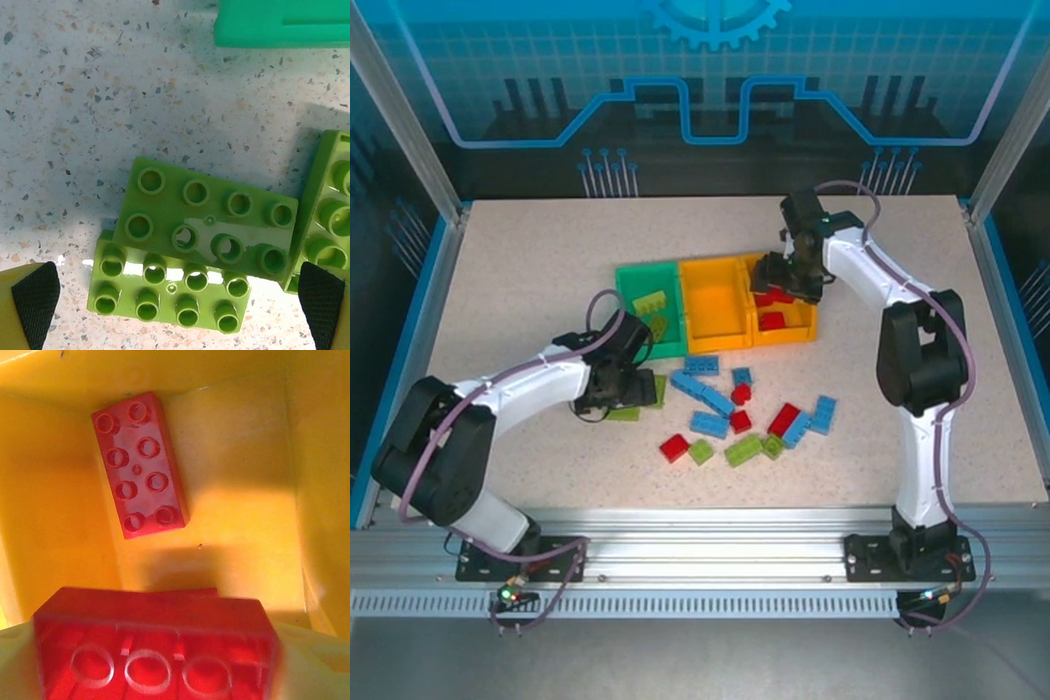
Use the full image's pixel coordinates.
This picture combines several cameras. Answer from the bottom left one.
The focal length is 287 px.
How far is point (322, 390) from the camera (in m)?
0.08
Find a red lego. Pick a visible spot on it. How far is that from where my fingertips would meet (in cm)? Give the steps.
Where the fingertips would meet: pixel (151, 633), depth ~ 9.3 cm
Red lego: pixel (154, 641), depth ~ 7.2 cm
Ahead = object depth - fingertip depth = 7.2 - 9.3 = -2.1 cm
Right of the fingertips ~ 0.0 cm
Down from the fingertips ~ -0.6 cm
Distance = sqrt(ahead**2 + right**2 + down**2) = sqrt((-2.1)**2 + 0.0**2 + (-0.6)**2) = 2.2 cm
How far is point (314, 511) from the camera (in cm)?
10.5
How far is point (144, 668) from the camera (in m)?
0.07
